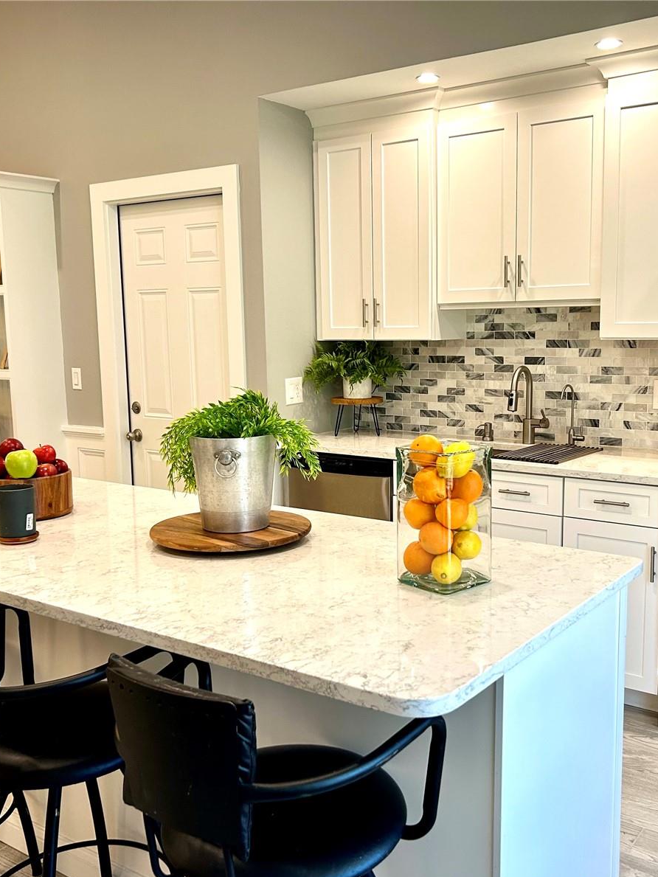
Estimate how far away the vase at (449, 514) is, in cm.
188.0
